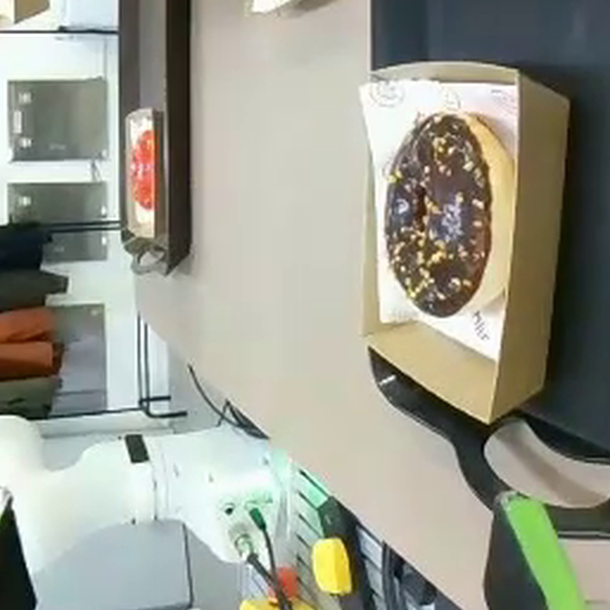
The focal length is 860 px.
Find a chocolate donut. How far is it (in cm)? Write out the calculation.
Pixel: (445, 217)
Edges: (448, 115), (448, 314)
Size in pixels = 314 − 115 = 199 px
True size ≈ 8.9 cm
Depth = focal length × true size ÷ size in pixels = 860 × 8.9 ÷ 199 = 38.5 cm
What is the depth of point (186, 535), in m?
4.612
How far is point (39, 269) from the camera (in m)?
4.125
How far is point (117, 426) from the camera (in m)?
4.504
